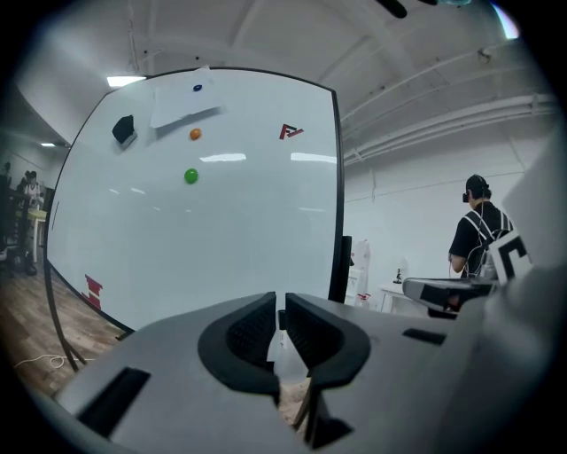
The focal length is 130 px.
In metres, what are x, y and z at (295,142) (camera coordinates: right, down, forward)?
(0.032, -0.220, 0.313)

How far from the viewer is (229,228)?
25.6 centimetres

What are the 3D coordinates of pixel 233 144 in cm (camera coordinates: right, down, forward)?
(-11.8, -19.6, 27.9)

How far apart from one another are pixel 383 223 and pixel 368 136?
6.214ft

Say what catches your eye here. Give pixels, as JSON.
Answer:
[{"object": "person", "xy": [483, 240]}]

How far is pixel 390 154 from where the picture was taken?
6.669 ft

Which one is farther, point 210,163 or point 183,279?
point 210,163

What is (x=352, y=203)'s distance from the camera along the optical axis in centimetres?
267.8

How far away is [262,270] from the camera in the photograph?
0.26 meters

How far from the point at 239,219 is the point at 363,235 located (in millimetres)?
2625

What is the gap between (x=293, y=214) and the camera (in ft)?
0.94

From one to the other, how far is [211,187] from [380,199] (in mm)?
2765

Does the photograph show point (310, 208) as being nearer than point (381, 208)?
Yes

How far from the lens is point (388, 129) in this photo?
1.86m

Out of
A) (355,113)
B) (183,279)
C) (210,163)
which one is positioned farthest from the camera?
(355,113)

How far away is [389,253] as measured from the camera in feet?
6.07

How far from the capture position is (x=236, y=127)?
0.939ft

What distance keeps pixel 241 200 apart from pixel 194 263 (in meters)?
0.16
